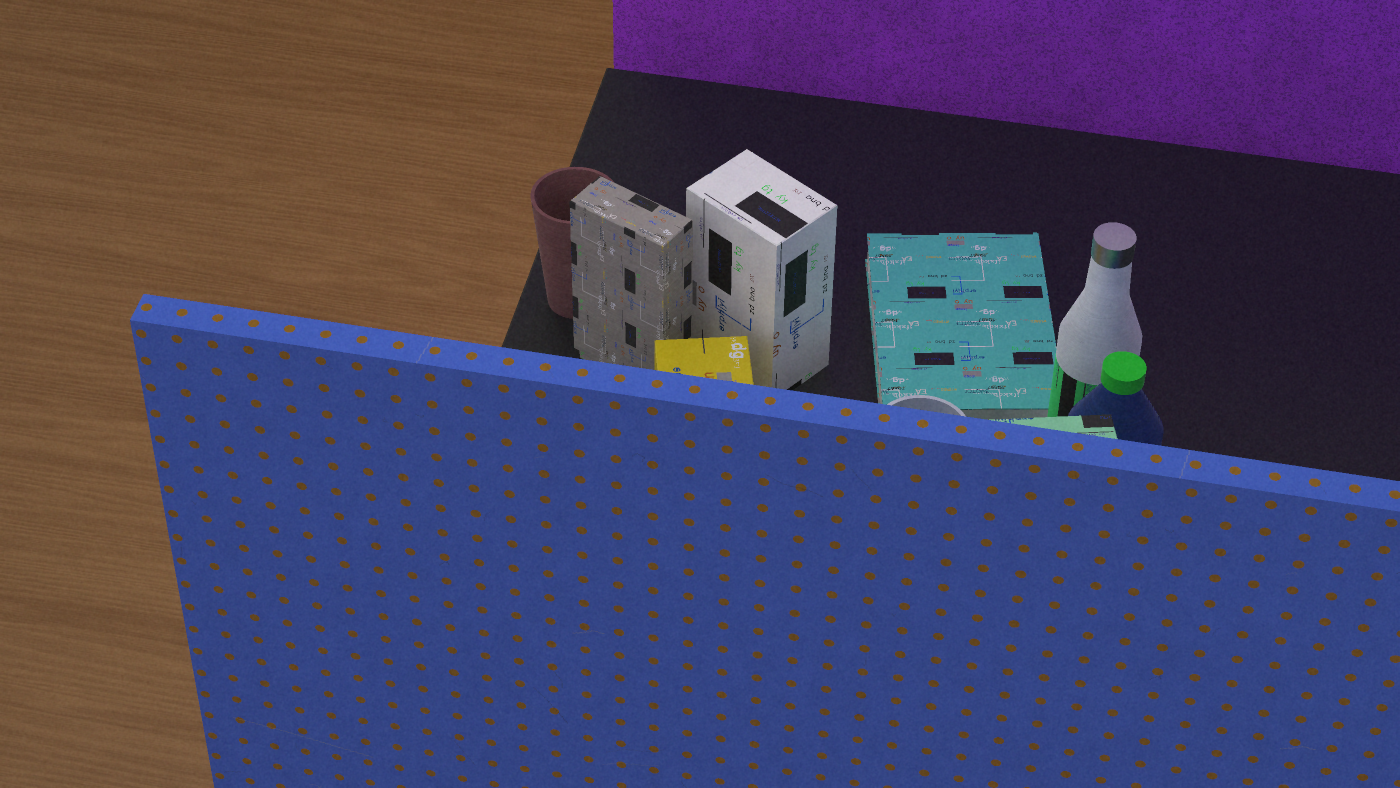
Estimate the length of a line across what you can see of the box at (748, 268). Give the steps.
Actual span: about 10.7 cm
Endpoints: (693, 265), (833, 273)
Apparent span = sqrt((833 - 693)^2 + (273 - 265)^2) = 140 px
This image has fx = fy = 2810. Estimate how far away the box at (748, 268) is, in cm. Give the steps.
Distance from the camera = focal length * actual span / apparent span = 2810 * 10.7 / 140 = 214.8 cm
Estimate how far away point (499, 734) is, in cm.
156.7
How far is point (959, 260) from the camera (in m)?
2.250
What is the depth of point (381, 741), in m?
1.594
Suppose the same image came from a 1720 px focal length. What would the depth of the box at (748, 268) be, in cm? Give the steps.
Distance from the camera = focal length * actual span / apparent span = 1720 * 10.7 / 140 = 131.5 cm
